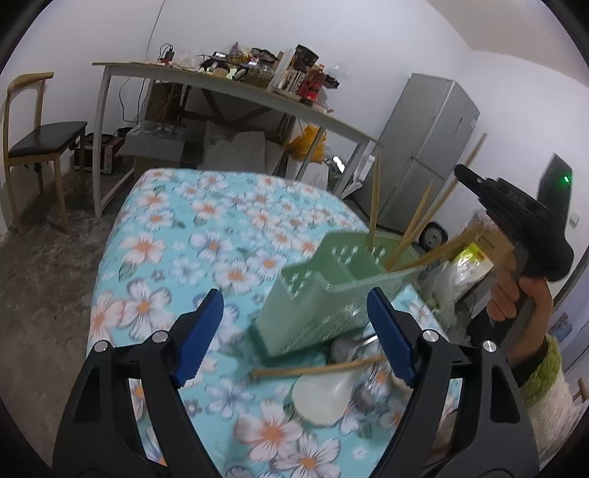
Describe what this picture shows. A hand-held gripper is over a table with a blue floral cover, where a green container holds wooden utensils and other utensils lie nearby, with a cluttered bench, a chair and a tall grey cabinet-like object in the background.
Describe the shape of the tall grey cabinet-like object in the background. It is a tall, upright rectangular box.
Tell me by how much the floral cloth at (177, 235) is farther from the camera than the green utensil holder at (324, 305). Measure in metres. 0.145 m.
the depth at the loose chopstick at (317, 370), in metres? 0.224 m.
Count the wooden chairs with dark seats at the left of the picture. There is one wooden chair with a dark seat.
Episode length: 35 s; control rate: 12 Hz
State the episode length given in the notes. The episode length is 35 s.
